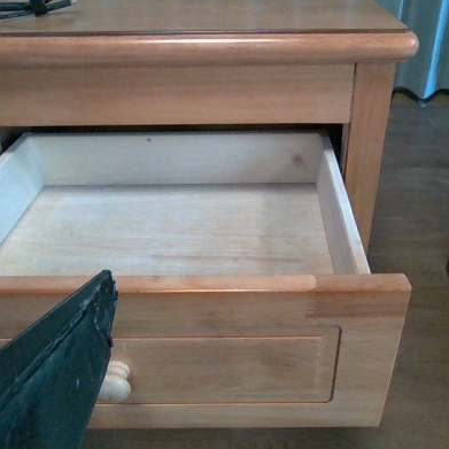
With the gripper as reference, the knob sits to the left.
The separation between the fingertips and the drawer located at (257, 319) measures 19 cm.
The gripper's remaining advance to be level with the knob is 10 cm.
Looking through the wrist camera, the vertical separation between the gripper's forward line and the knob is 18 cm down.
